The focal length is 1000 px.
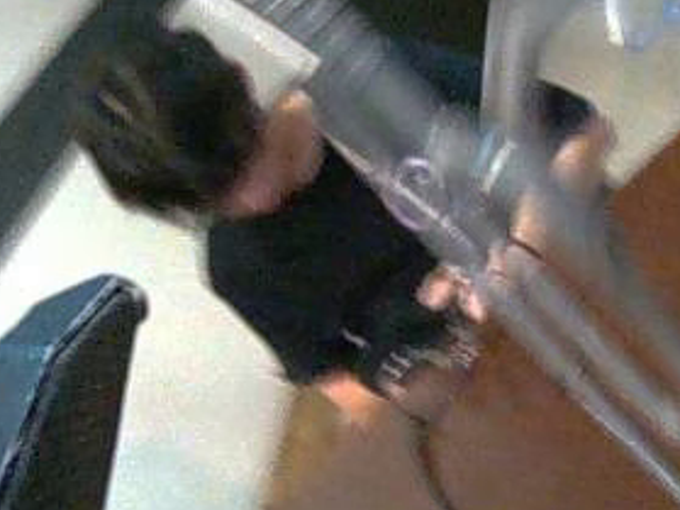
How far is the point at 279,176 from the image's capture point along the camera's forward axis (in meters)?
1.028

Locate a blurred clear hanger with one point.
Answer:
(620, 264)

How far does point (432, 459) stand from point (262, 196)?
1.410ft

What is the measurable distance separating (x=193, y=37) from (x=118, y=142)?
0.133 meters

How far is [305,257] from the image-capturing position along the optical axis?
1115 millimetres

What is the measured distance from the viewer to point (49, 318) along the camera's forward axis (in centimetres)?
9.6

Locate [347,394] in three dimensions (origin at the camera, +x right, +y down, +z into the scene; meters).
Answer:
(0.006, 0.164, 1.193)

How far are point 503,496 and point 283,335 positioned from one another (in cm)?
63.0

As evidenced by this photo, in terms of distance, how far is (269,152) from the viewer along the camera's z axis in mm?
1014

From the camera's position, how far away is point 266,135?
3.334ft

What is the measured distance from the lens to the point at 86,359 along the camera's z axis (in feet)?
0.305

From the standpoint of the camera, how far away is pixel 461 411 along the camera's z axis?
2.165 feet

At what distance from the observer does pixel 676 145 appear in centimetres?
58.5

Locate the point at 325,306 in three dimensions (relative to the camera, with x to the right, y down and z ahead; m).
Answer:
(-0.019, 0.057, 1.125)
